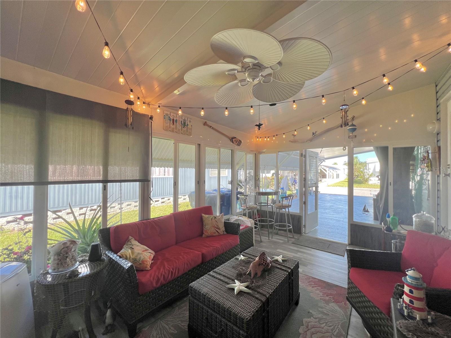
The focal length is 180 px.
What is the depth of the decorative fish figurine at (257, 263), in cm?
187.3
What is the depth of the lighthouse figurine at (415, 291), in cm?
117.0
